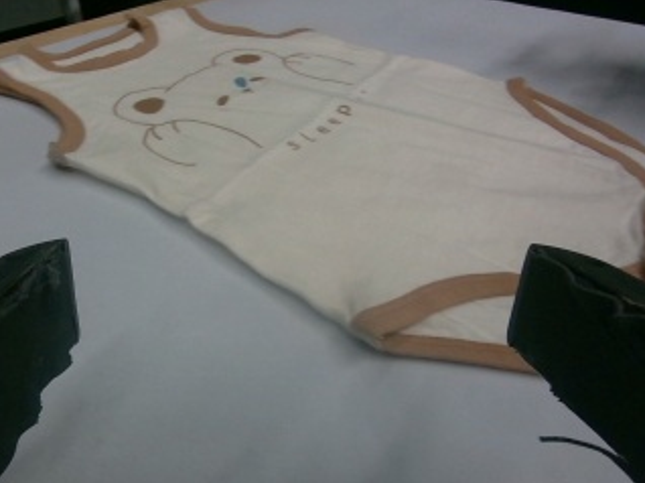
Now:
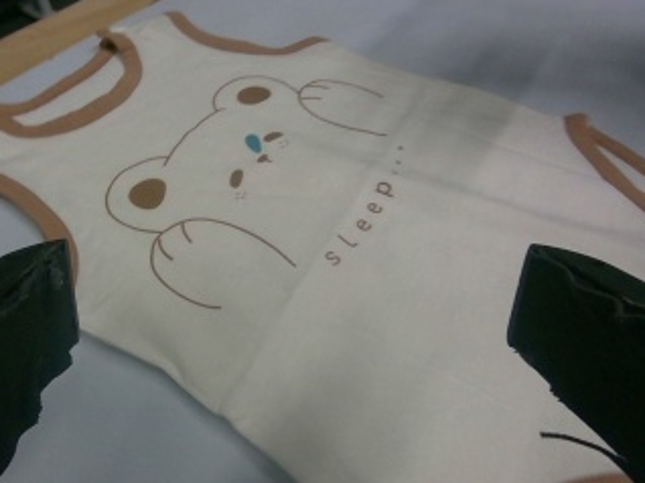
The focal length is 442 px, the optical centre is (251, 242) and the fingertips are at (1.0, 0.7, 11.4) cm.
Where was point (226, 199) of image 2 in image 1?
[212, 111]
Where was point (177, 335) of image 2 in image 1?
[156, 177]
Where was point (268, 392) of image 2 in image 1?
[224, 208]
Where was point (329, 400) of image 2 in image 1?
[275, 215]
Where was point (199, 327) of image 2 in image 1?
[175, 173]
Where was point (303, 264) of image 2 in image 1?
[268, 147]
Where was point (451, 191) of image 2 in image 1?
[402, 116]
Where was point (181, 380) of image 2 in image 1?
[153, 197]
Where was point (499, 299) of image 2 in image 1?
[430, 176]
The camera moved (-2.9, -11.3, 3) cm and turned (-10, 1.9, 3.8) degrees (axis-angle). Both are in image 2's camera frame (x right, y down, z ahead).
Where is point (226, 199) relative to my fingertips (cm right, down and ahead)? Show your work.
In image 1: (212, 111)
Lens distortion: small
Without the rotation = (212, 111) rotated by (10, -1.9, -3.8) degrees = (182, 25)
Parallax in y = 25 − 199 = -174 px
Pixels from centre = 25 − 242 = -217 px
Depth = (focal length × move down − pixels from centre × move ahead) ÷ parallax = (442 × (-11.3) − (-217) × 3) ÷ (-174) = (-4994.6 − (-651)) ÷ (-174) = -4343.6 ÷ (-174) = 25.0 cm
Right of the camera = (x − centre x) × depth ÷ focal length = (226 − 251) × 25.0 ÷ 442 = -1.4 cm
Down from the camera = (y − centre y) × depth ÷ focal length = (199 − 242) × 25.0 ÷ 442 = -2.4 cm
From the fingertips = (right, down, depth) − fingertips = (-1.4, -2.4, 25.0) − (1.0, 0.7, 11.4) = (-2.4, -3.1, 13.6) cm
Between the fingers? no
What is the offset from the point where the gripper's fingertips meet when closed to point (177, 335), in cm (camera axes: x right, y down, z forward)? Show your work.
In image 1: (156, 177)
Lens distortion: small
Without the rotation = (156, 177) rotated by (10, -1.9, -3.8) degrees = (129, 102)
Parallax in y = 102 − 335 = -233 px
Pixels from centre = 102 − 242 = -140 px
Depth = (focal length × move down − pixels from centre × move ahead) ÷ parallax = (442 × (-11.3) − (-140) × 3) ÷ (-233) = (-4994.6 − (-420)) ÷ (-233) = -4574.6 ÷ (-233) = 19.6 cm
Right of the camera = (x − centre x) × depth ÷ focal length = (177 − 251) × 19.6 ÷ 442 = -3.3 cm
Down from the camera = (y − centre y) × depth ÷ focal length = (335 − 242) × 19.6 ÷ 442 = 4.1 cm
From the fingertips = (right, down, depth) − fingertips = (-3.3, 4.1, 19.6) − (1.0, 0.7, 11.4) = (-4.3, 3.4, 8.2) cm
Between the fingers? no
